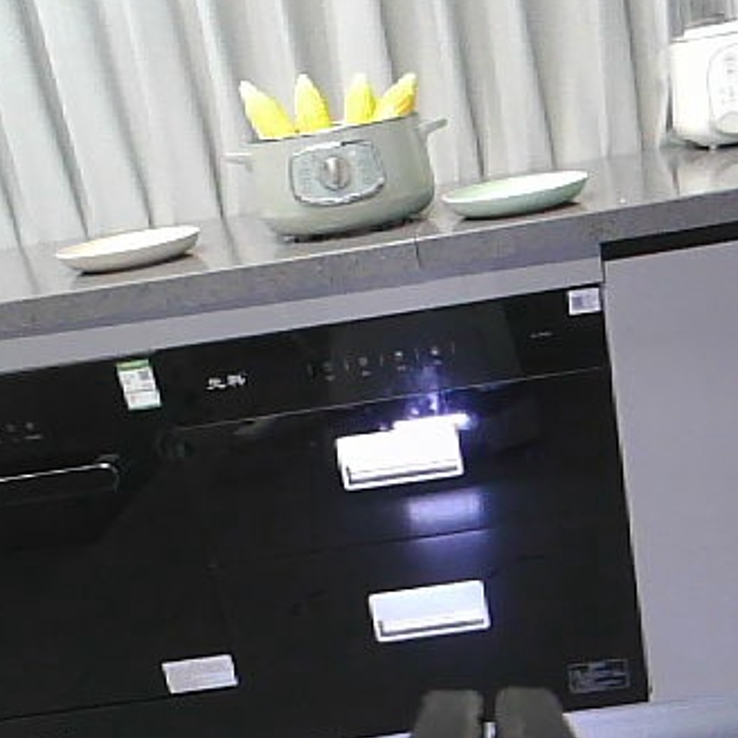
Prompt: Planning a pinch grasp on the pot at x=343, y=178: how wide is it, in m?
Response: roughly 0.12 m

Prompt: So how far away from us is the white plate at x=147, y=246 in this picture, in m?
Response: roughly 1.49 m

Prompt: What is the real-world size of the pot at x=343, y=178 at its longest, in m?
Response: roughly 0.23 m

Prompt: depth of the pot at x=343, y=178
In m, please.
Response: roughly 1.43 m

